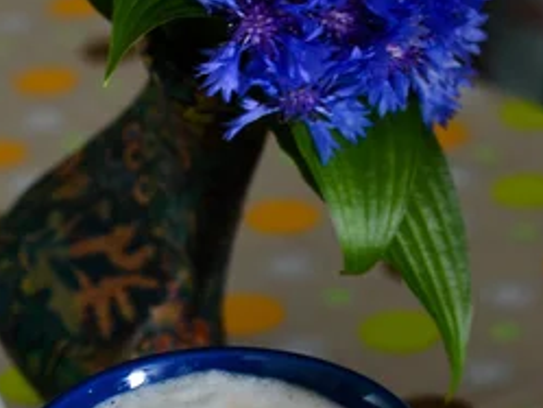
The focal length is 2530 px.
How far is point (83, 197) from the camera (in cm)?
72.2
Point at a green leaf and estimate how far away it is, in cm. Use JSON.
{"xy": [437, 254], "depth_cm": 64.4}
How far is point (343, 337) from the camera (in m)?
0.786
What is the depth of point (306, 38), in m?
0.604
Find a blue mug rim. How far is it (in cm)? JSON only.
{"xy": [236, 363], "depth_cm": 59.0}
